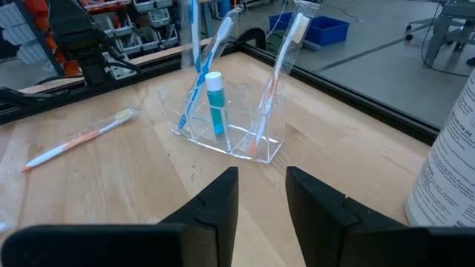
Operator: How far must you still advance to be level with the white cap located at x=213, y=78 (cm)?
Robot: roughly 23.5 cm
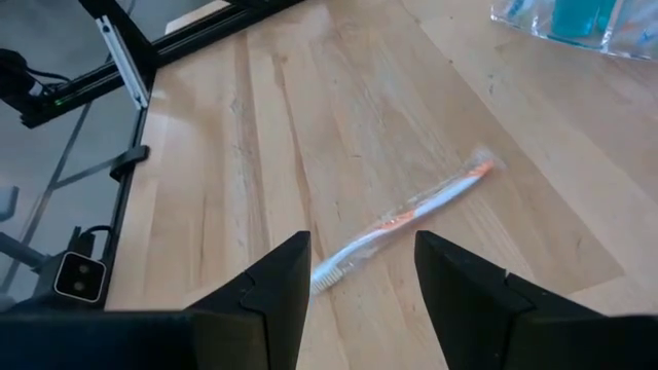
Operator: How far must you still advance to be level with the toothbrush located at x=334, y=267 (cm)?
Robot: roughly 13.4 cm
